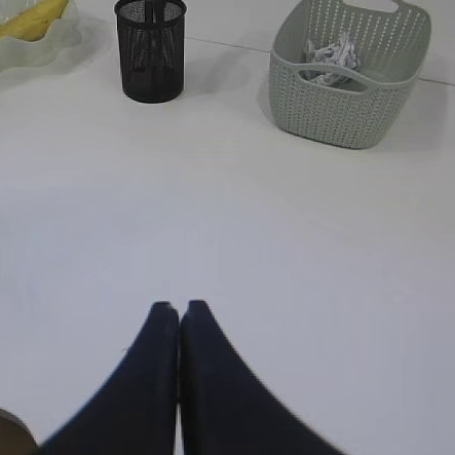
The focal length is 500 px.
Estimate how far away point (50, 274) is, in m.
0.434
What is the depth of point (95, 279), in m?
0.429
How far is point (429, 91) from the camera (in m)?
0.639
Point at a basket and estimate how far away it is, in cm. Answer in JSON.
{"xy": [353, 114], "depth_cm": 51.9}
